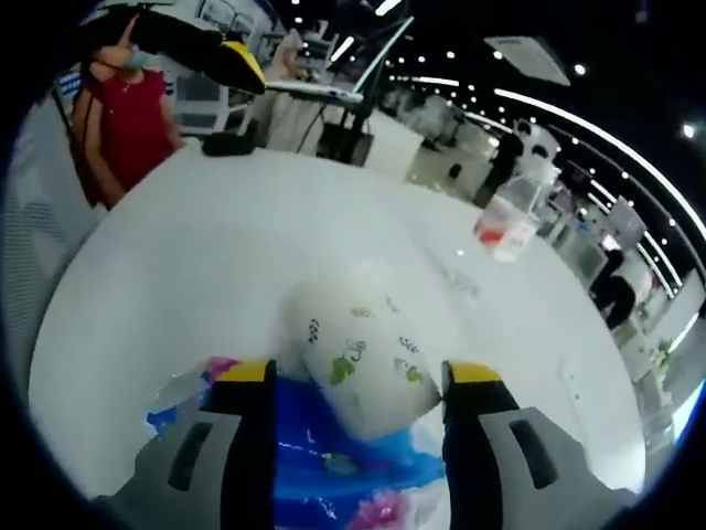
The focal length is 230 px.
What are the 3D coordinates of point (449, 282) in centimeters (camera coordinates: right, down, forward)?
(10.7, 2.5, 26.1)

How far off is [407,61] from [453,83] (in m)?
1.093

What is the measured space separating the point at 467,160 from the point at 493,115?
137.6 centimetres

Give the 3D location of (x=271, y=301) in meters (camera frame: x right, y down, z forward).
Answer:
(-0.064, 0.031, 0.163)

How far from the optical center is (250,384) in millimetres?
75

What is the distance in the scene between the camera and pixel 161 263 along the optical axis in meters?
0.144

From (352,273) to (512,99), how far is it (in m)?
5.669

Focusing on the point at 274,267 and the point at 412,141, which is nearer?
the point at 274,267

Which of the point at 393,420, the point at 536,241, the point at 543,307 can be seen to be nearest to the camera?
the point at 393,420

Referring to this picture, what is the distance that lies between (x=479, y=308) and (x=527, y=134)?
138.21 inches

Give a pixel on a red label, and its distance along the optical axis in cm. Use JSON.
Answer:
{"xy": [510, 221], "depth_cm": 18.9}

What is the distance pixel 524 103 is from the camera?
10.282ft

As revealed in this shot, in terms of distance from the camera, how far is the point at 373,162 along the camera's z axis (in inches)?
69.71

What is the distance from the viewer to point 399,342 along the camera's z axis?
9.7cm

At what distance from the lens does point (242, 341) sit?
13.1 centimetres

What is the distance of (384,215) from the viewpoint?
327mm

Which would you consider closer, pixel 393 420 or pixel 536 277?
pixel 393 420

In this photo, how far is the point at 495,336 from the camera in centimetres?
21.5
